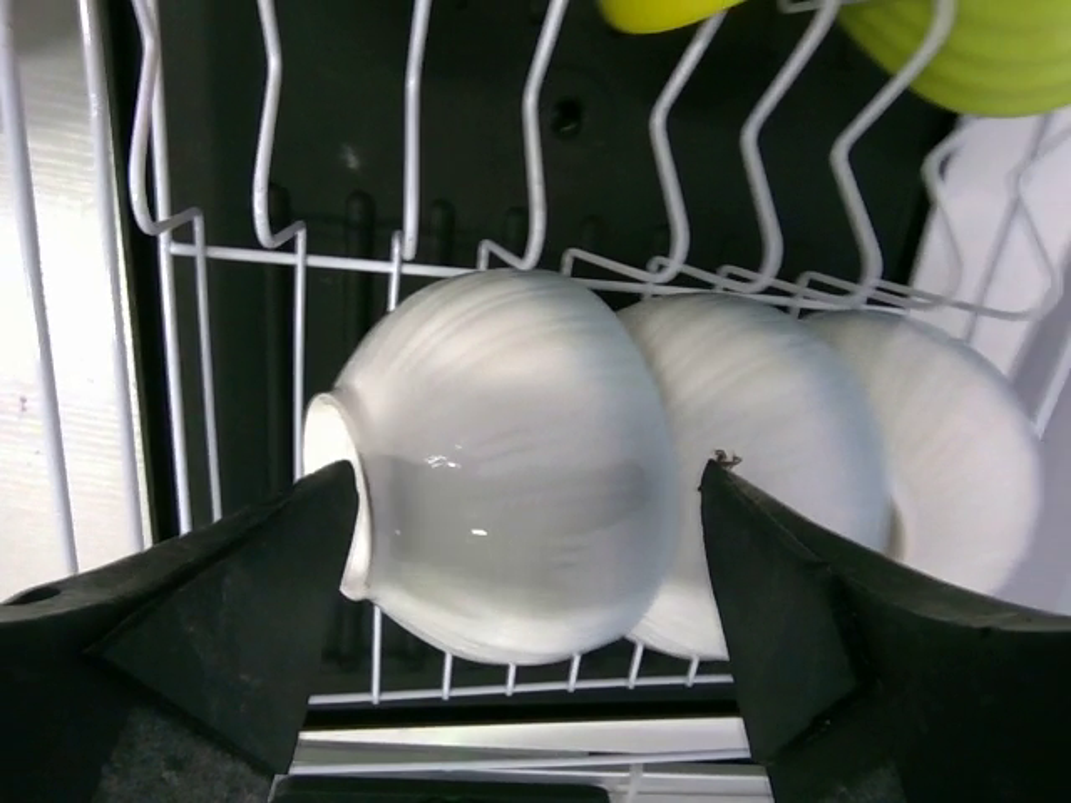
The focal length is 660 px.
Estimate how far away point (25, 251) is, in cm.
25.2
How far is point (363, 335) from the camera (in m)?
0.25
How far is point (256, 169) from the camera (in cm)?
22.9
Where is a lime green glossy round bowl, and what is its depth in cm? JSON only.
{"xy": [1001, 66], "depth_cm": 16.3}
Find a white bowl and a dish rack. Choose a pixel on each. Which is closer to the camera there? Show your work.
White bowl: at (496, 414), depth ~ 15.2 cm
Dish rack: at (176, 230), depth ~ 21.4 cm
Depths: 15.2 < 21.4
Answer: white bowl
